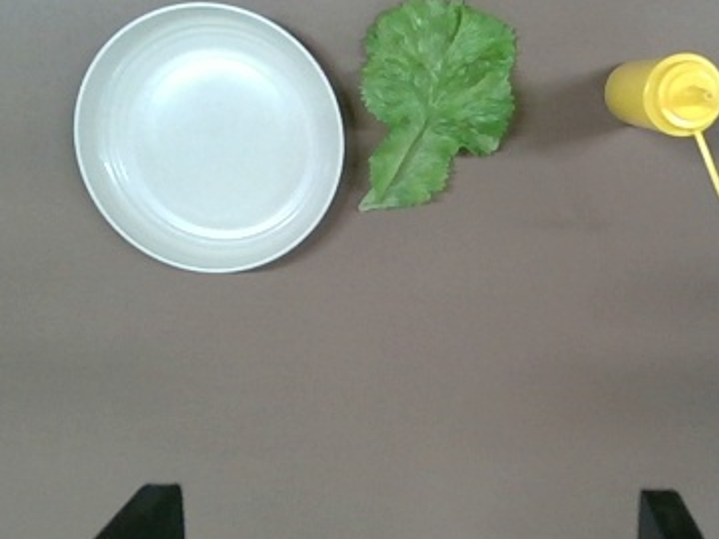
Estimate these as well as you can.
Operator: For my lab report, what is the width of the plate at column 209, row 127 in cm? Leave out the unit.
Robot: 20.3
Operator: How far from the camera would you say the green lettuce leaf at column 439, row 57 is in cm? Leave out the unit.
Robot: 56.2
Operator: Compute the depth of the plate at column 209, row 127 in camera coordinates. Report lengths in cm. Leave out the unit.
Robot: 58.7
